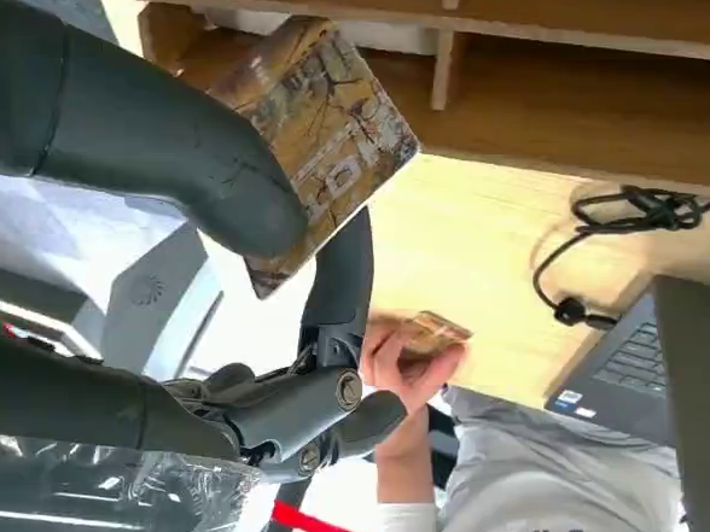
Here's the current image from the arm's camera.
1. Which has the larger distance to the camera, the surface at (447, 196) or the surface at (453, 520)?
The surface at (453, 520)
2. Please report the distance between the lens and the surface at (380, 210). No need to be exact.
16 inches
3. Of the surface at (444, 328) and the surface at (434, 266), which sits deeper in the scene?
The surface at (444, 328)
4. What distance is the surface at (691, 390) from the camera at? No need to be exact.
12 inches
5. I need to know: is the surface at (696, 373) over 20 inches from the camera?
No
